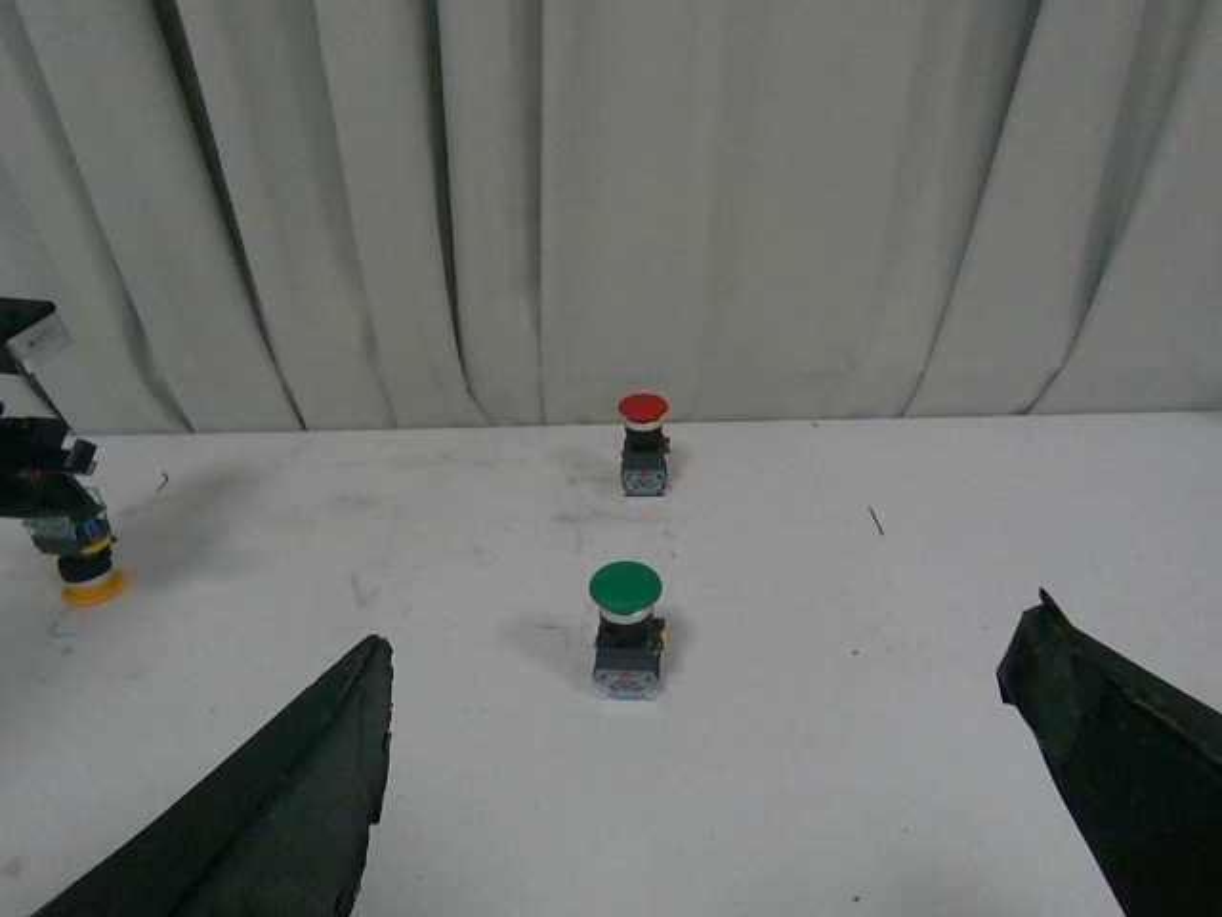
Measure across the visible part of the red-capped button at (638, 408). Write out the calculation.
Real size ≈ 3.6 cm
Opposite edges: (619, 408), (667, 408)
Size in pixels = 667 - 619 = 48 px
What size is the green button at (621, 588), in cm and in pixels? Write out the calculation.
Real size ≈ 3.7 cm
Opposite edges: (590, 588), (661, 588)
Size in pixels = 661 - 590 = 71 px
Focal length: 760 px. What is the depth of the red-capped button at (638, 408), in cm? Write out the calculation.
Distance = focal length · real size / size in pixels = 760 · 3.6 / 48 = 57.0 cm
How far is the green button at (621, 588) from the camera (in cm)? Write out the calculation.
Distance = focal length · real size / size in pixels = 760 · 3.7 / 71 = 39.6 cm
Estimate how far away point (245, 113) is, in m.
0.54
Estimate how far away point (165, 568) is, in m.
0.55
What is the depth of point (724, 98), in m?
0.53
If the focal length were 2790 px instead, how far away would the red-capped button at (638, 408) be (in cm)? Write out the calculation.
Distance = focal length · real size / size in pixels = 2790 · 3.6 / 48 = 209.2 cm
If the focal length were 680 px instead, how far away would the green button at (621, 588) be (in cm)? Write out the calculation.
Distance = focal length · real size / size in pixels = 680 · 3.7 / 71 = 35.4 cm
